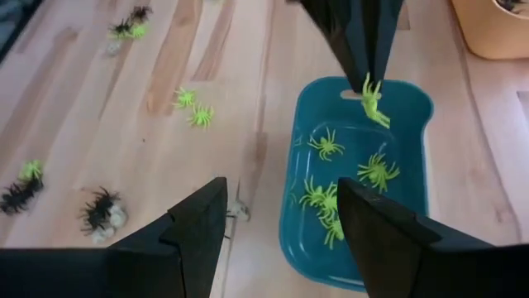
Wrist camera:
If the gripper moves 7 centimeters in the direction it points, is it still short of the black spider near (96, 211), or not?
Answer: Yes.
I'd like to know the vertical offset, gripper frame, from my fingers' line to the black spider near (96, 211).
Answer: Approximately 9.3 centimeters down.
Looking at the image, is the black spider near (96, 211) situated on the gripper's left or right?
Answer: It's left for the black spider near (96, 211).
